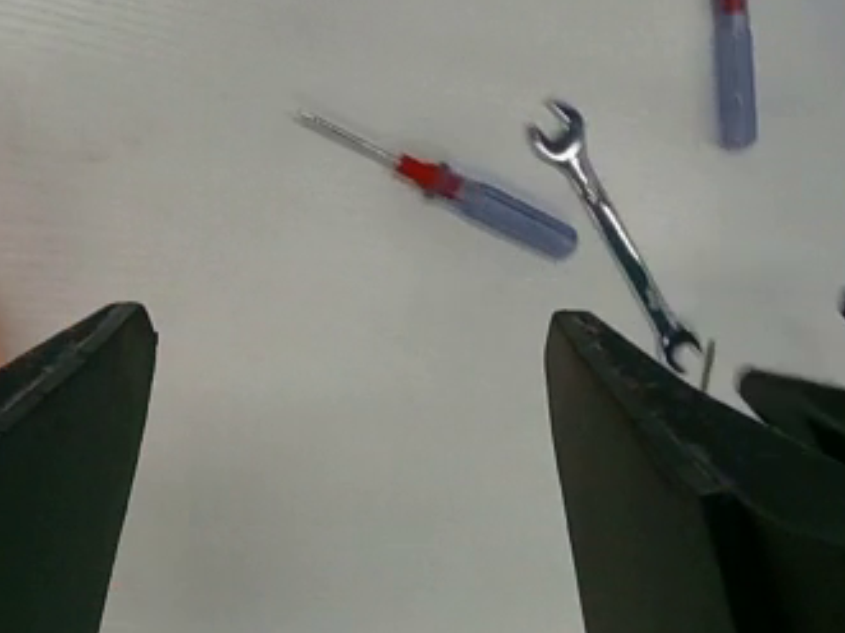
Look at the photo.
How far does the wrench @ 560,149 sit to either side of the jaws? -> right 3.1 inches
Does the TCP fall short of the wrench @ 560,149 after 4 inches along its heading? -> yes
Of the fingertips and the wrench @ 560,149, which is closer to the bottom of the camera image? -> the fingertips
